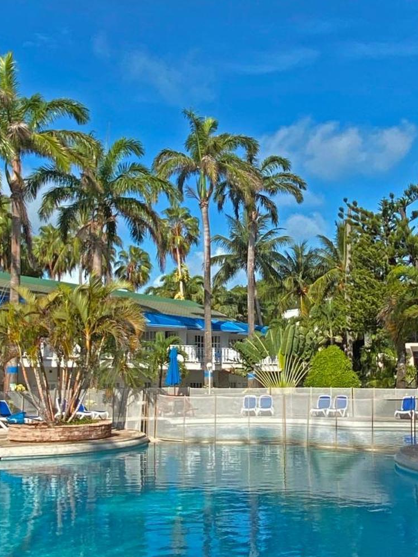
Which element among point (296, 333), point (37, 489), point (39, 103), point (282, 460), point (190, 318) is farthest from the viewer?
point (190, 318)

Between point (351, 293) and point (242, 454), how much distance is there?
19.1 metres

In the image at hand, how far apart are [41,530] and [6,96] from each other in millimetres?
21241

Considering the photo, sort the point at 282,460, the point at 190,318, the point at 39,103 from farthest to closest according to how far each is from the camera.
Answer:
the point at 190,318 → the point at 39,103 → the point at 282,460

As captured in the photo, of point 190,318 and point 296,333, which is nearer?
point 296,333

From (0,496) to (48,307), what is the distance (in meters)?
7.49

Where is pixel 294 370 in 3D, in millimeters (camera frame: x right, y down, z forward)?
(4076, 4436, 32598)

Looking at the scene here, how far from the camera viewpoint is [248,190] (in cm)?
3594

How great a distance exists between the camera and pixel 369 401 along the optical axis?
69.5 feet

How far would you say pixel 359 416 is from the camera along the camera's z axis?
2138 cm

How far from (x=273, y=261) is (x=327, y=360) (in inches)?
772

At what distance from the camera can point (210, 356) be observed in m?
34.0

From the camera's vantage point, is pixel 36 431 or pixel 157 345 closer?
pixel 36 431

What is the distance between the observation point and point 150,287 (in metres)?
72.6

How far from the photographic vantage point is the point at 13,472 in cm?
1598

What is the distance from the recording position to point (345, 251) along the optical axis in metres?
45.0

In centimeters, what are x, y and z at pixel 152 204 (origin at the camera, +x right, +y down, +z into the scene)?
(-269, -351, 3285)

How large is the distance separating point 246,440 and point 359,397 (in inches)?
148

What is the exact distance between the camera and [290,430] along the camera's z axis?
69.6 ft

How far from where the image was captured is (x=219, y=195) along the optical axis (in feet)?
122

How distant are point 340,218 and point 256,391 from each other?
77.2 feet

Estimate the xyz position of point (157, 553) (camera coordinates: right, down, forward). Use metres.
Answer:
(-0.69, 3.69, 9.13)

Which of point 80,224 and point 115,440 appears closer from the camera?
point 115,440
